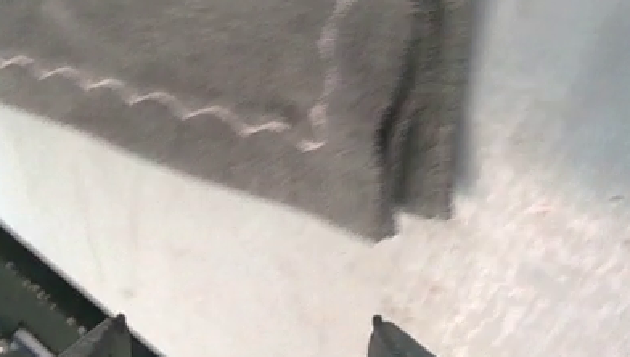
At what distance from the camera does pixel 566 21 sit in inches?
5.88

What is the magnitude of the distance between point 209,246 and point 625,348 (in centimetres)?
13.8

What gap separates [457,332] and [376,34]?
0.286ft

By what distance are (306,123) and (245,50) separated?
0.026 m

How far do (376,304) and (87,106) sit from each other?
11.7 centimetres

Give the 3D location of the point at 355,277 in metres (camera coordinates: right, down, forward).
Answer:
(0.012, 0.030, 0.212)

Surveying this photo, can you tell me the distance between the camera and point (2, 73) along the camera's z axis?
0.254 metres

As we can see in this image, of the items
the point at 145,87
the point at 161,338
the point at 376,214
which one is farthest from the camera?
the point at 161,338

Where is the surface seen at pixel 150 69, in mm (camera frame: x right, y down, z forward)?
(-51, -33, 214)

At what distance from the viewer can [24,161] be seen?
0.300 meters

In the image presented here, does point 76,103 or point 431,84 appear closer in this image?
point 431,84

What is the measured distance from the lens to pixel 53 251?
0.319 metres

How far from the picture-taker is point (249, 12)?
0.185 meters

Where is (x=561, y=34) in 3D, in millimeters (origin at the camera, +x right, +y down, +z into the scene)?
(50, -29, 151)

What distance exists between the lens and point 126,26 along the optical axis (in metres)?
0.213

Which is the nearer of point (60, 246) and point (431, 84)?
point (431, 84)

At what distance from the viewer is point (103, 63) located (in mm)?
224

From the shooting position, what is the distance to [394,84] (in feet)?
0.542

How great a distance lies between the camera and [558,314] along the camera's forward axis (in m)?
0.177

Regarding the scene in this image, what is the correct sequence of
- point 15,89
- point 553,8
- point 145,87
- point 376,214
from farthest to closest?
point 15,89, point 145,87, point 376,214, point 553,8

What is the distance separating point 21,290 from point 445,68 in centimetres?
28.5

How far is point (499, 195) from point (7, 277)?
0.286 meters

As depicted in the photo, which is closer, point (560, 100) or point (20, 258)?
point (560, 100)
